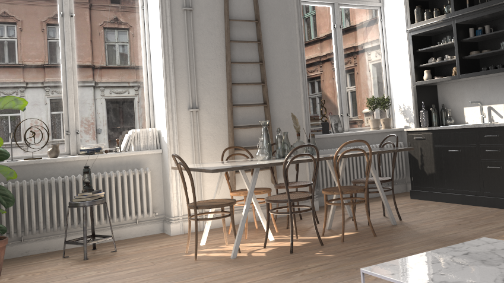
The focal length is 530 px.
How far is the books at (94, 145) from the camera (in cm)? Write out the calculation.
Edge pixels: (80, 146), (105, 145)
True size ≈ 27.4 cm
Apparent size = √((105 - 80)² + (146 - 145)²) = 25 px
Distance = focal length × true size / apparent size = 530 × 27.4 / 25 = 580.9 cm
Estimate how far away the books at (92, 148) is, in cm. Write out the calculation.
Edge pixels: (79, 149), (102, 147)
True size ≈ 24.6 cm
Apparent size = √((102 - 79)² + (149 - 147)²) = 23 px
Distance = focal length × true size / apparent size = 530 × 24.6 / 23 = 566.9 cm
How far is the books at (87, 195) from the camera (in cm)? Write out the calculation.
Edge pixels: (73, 198), (105, 193)
True size ≈ 31.0 cm
Apparent size = √((105 - 73)² + (198 - 193)²) = 32 px
Distance = focal length × true size / apparent size = 530 × 31.0 / 32 = 513.4 cm
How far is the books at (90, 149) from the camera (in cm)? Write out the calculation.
Edge pixels: (79, 151), (101, 149)
True size ≈ 24.1 cm
Apparent size = √((101 - 79)² + (151 - 149)²) = 22 px
Distance = focal length × true size / apparent size = 530 × 24.1 / 22 = 580.6 cm
